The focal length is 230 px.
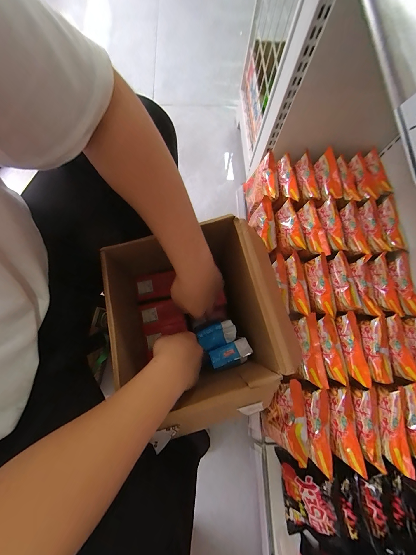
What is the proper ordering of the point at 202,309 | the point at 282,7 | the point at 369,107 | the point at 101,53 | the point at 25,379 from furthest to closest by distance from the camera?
the point at 369,107 > the point at 282,7 > the point at 202,309 > the point at 25,379 > the point at 101,53

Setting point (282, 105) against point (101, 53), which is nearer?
point (101, 53)

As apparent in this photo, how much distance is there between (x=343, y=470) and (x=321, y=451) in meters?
0.074

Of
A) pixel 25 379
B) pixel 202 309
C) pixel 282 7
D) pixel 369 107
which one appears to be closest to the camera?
pixel 25 379

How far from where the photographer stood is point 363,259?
0.529 m

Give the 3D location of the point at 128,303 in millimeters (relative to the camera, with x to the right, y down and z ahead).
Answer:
(-191, 59, 536)

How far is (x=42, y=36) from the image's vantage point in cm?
17.4

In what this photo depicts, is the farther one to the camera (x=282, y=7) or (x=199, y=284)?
(x=282, y=7)

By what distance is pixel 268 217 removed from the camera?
53.5cm

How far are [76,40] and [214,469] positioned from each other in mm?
864

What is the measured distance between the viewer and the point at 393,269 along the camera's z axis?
1.741ft

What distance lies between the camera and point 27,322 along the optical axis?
26.2 centimetres

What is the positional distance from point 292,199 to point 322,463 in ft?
1.785

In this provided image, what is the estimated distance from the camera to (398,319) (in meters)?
0.487

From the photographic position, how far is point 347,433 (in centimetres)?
43.7

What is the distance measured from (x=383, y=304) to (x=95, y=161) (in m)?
0.618

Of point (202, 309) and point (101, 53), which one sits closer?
point (101, 53)

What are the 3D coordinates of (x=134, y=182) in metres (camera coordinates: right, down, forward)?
(-0.103, -0.135, 0.311)

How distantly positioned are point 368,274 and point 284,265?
0.664 feet

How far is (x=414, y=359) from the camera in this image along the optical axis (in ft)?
1.576

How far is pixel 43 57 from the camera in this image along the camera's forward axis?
17.6 centimetres

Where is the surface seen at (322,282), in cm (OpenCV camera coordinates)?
(24.9, 0.9, 50.3)

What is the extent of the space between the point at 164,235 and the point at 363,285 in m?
0.454
